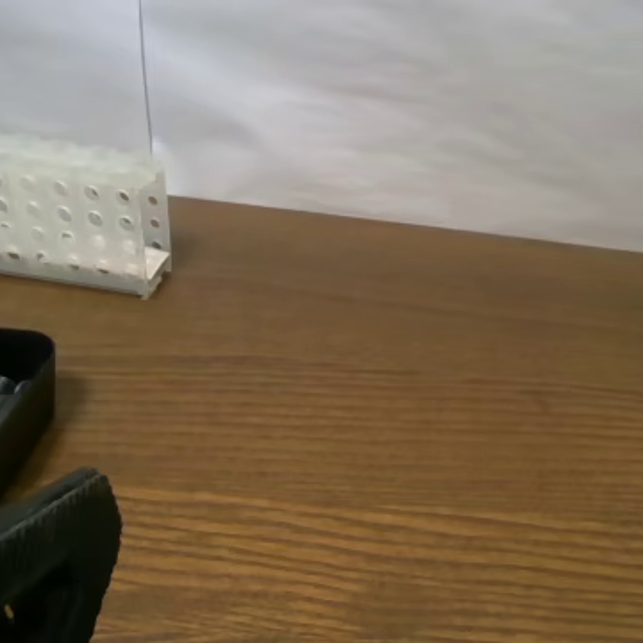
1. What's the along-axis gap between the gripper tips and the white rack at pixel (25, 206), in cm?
30.7 cm
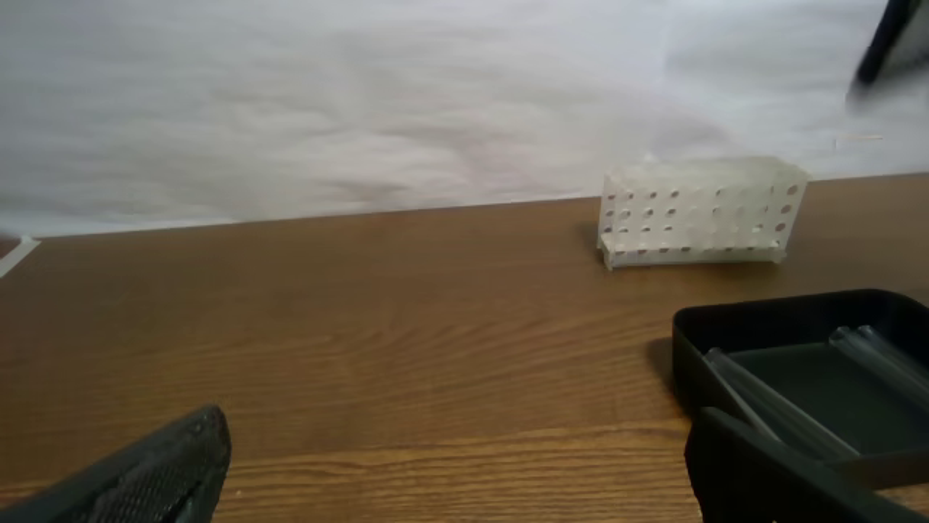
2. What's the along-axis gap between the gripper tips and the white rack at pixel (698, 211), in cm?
36.4 cm
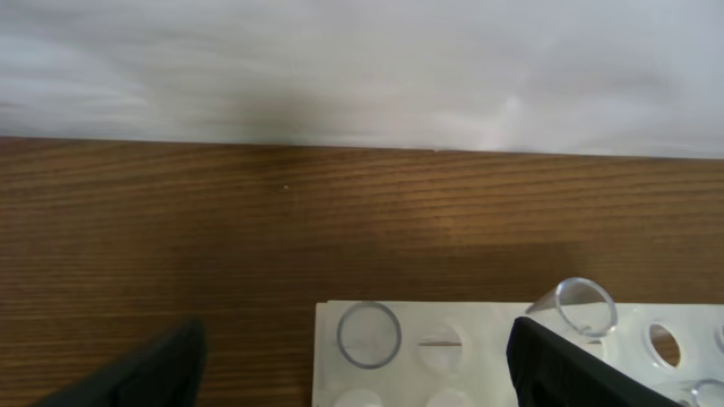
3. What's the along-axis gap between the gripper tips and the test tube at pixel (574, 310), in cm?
3.8 cm
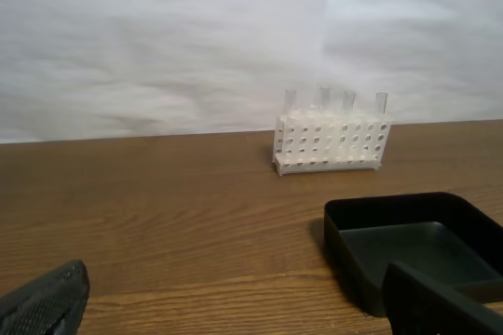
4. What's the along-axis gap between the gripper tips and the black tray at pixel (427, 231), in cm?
24.0 cm
